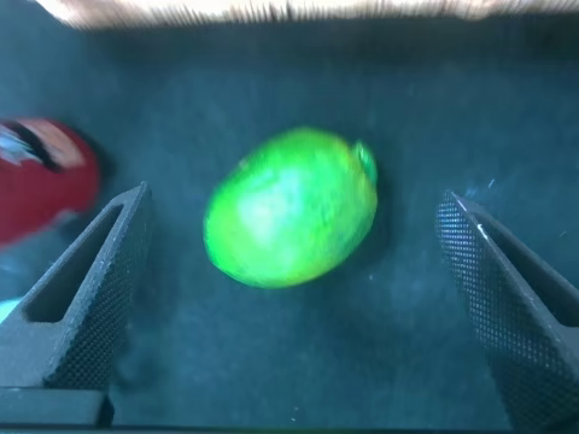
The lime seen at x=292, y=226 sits 5.8 inches from the camera.
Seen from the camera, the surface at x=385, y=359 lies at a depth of 8.7 inches.
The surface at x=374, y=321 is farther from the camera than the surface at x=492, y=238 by 4.4 inches.
